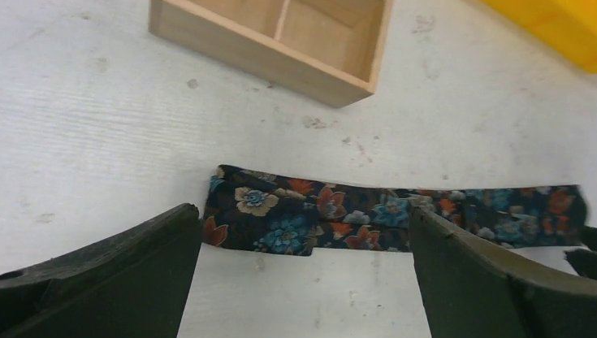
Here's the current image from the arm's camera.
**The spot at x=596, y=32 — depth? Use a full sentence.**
From the viewpoint of this photo, the spot at x=596, y=32 is 38.7 centimeters away.

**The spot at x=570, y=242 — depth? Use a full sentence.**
From the viewpoint of this photo, the spot at x=570, y=242 is 42.8 centimeters away.

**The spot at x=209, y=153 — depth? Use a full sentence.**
From the viewpoint of this photo, the spot at x=209, y=153 is 26.4 centimeters away.

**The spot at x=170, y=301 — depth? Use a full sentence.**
From the viewpoint of this photo, the spot at x=170, y=301 is 12.0 centimeters away.

